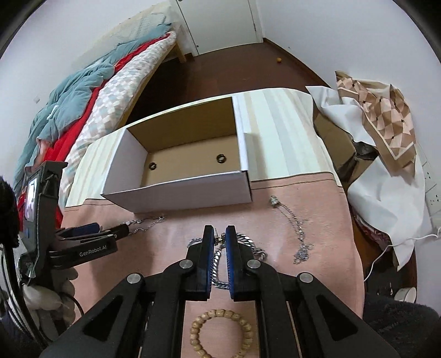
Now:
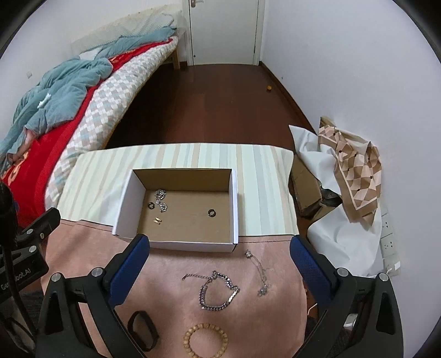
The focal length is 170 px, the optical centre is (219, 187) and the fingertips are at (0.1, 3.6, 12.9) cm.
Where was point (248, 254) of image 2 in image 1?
[274, 201]
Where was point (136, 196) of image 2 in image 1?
[133, 157]
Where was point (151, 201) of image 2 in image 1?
[152, 162]
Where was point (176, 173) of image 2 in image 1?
[172, 118]
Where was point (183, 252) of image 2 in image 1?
[189, 211]
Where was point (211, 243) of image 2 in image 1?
[212, 175]
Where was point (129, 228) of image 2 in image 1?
[121, 188]
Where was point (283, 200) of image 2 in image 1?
[309, 133]
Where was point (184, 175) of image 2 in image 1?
[181, 119]
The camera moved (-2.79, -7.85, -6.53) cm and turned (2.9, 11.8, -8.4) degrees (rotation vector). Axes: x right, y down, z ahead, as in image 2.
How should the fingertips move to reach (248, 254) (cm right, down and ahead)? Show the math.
In image 1: (274, 201)
Lens distortion: too large to triangulate
Depth by eye ≈ 26.4 cm
Right of the camera ≈ 4.9 cm
Down from the camera ≈ 11.1 cm
Offset = (right, down, depth) − fingertips = (4.9, 11.1, 26.4) − (0.1, 3.6, 12.9) = (4.8, 7.5, 13.5) cm
Between the fingers? no
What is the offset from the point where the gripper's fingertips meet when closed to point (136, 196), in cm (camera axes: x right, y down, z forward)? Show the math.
In image 1: (133, 157)
Lens distortion: too large to triangulate
Depth by eye ≈ 28.7 cm
Right of the camera ≈ -15.3 cm
Down from the camera ≈ 1.7 cm
Offset = (right, down, depth) − fingertips = (-15.3, 1.7, 28.7) − (0.1, 3.6, 12.9) = (-15.4, -1.9, 15.8) cm
Between the fingers? no
